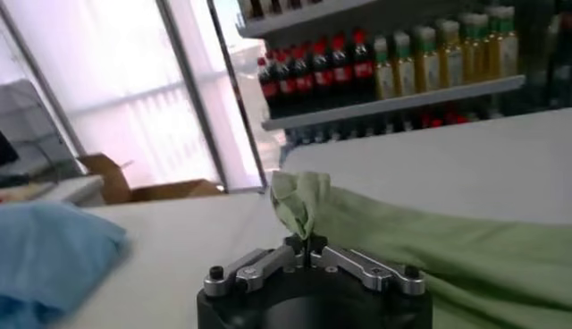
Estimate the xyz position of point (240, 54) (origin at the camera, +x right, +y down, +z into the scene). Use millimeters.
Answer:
(-248, -625, 1610)

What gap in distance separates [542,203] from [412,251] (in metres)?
0.164

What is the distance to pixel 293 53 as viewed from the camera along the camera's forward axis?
1114mm

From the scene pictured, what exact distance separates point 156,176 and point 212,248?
2148 millimetres

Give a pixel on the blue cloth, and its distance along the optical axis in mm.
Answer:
[49, 254], 348 mm

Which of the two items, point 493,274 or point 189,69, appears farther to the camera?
point 189,69

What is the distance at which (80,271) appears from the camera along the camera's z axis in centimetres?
35.8

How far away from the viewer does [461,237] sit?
276 mm

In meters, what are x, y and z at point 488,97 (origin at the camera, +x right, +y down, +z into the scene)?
(0.770, -0.275, 1.113)

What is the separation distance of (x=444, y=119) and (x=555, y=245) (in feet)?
3.047

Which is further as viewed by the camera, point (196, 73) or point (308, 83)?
point (196, 73)

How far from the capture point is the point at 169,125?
2082mm

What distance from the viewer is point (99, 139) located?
7.532 ft

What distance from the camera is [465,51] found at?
0.940 meters

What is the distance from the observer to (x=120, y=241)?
0.422m

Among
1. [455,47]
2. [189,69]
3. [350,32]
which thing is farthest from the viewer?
[189,69]

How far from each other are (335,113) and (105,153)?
2.049 meters

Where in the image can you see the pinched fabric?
(304, 205)

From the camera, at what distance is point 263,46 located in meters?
1.561
